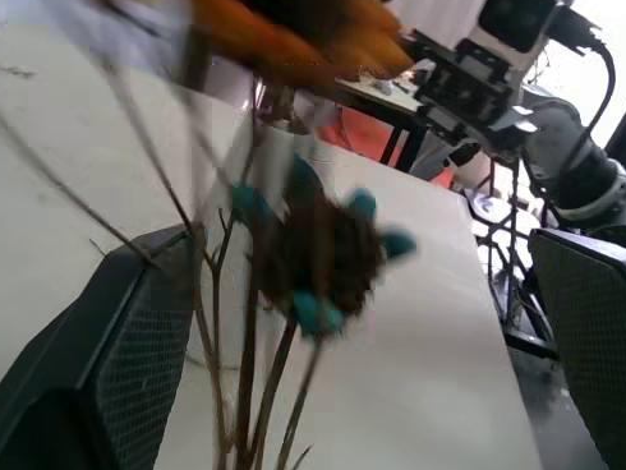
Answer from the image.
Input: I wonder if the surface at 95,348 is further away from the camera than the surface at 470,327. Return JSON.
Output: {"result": false}
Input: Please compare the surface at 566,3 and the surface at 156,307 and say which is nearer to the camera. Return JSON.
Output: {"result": "surface at 156,307"}
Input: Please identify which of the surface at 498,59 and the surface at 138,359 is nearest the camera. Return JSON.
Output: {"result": "surface at 138,359"}
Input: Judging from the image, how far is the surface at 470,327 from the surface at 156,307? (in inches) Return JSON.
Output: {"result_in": 14.7}
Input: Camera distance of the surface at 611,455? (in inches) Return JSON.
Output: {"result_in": 2.9}
